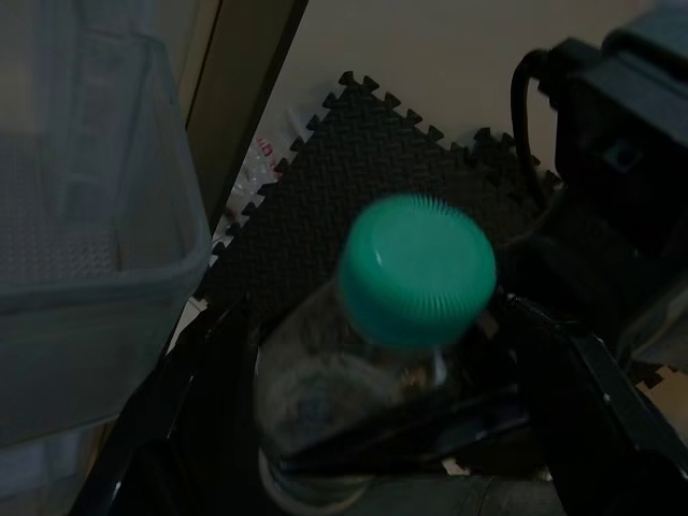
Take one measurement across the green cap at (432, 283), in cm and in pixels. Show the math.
Physical size ≈ 3.1 cm
Endpoints: (343, 246), (486, 305)
Size in pixels = √((486 − 343)² + (305 − 246)²) = 155 px
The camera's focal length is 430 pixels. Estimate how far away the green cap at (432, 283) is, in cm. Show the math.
Depth = focal length × physical size / size in pixels = 430 × 3.1 / 155 = 8.6 cm
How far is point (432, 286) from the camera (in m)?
0.082
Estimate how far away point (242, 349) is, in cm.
10.0
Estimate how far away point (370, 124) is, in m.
0.831
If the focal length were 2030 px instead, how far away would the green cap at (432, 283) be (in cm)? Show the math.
Depth = focal length × physical size / size in pixels = 2030 × 3.1 / 155 = 40.6 cm
